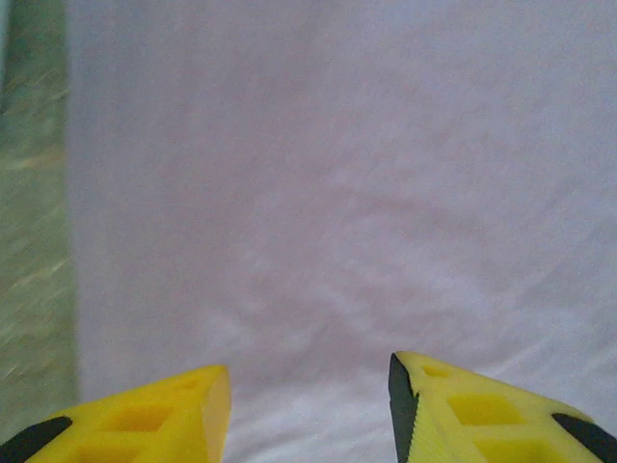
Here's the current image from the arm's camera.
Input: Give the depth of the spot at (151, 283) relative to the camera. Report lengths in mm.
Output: 189 millimeters.
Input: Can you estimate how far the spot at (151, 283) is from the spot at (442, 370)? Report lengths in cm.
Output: 15.2 centimeters.
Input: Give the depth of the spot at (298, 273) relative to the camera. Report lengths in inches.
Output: 7.9 inches.
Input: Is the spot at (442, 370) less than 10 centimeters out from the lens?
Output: Yep.
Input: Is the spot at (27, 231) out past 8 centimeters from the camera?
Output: Yep.
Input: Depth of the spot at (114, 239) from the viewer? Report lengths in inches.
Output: 7.2 inches.
